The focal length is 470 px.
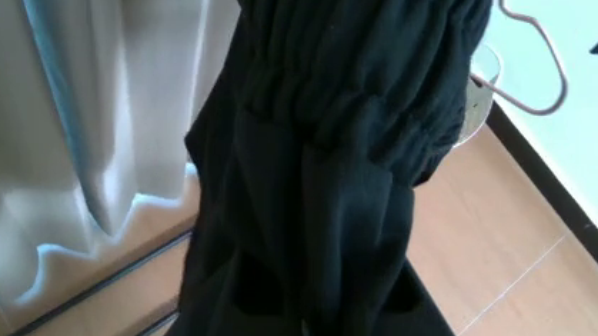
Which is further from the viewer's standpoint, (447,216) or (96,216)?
(447,216)

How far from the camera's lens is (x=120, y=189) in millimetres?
1045

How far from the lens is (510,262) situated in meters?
1.575

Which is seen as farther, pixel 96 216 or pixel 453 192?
pixel 453 192

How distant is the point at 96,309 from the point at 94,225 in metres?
0.217

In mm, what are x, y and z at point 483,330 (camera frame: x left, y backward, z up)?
(-566, -1430, -504)

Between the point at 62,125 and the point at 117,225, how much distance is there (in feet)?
1.834

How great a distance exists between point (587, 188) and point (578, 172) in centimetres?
6.1

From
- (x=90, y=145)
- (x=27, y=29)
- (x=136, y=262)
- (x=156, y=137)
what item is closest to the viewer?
(x=27, y=29)

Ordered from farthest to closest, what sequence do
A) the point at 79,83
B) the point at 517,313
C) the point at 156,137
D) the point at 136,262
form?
1. the point at 517,313
2. the point at 136,262
3. the point at 156,137
4. the point at 79,83

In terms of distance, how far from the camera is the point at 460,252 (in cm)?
153.4

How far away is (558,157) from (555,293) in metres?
0.478

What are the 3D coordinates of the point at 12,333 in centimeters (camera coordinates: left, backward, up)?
(68.8, -104.7, -39.7)

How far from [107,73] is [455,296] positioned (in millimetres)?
1231

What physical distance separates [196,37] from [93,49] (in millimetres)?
168

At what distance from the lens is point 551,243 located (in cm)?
165.8

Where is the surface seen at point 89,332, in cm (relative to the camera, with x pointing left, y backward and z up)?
(52.4, -110.4, -41.0)

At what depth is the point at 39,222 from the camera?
3.104ft

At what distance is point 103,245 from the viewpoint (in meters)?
1.207

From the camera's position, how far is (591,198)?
1640 millimetres

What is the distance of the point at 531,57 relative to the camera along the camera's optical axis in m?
1.598

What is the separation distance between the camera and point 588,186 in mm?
1637

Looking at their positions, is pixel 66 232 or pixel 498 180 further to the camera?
pixel 498 180
